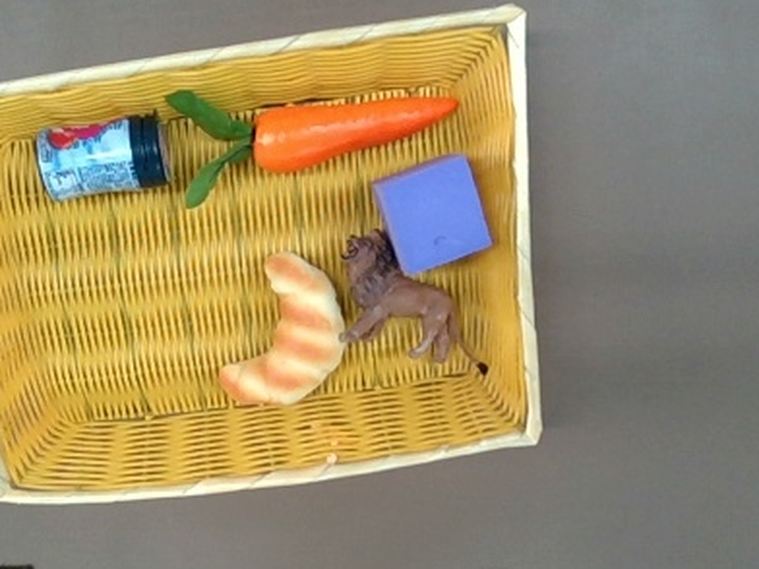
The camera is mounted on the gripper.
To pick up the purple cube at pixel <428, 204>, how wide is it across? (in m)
~0.060 metres.
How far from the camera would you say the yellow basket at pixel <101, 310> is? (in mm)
~552 millimetres.
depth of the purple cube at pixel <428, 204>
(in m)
~0.480 metres.
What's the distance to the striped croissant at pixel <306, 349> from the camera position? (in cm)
~52.6 centimetres.
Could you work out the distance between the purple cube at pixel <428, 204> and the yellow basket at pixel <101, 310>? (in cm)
~25.0 centimetres.
